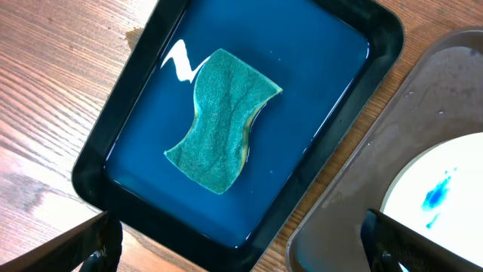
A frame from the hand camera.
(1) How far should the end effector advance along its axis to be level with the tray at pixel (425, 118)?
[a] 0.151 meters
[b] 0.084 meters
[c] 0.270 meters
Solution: [a]
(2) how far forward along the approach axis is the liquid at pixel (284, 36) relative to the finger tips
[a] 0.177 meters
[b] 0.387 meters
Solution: [a]
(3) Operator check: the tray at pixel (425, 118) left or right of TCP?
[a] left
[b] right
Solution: [b]
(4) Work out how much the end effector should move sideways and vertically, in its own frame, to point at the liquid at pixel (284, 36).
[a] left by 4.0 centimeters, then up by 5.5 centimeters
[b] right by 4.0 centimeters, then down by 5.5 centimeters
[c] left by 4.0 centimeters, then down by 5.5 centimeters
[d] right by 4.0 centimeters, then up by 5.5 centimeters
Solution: [d]
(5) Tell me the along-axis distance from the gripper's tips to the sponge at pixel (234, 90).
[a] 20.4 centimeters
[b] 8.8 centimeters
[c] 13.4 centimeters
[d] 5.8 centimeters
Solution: [c]
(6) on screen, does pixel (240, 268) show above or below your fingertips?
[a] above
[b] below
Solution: [b]
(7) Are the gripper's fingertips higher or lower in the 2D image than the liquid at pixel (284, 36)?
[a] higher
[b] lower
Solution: [b]
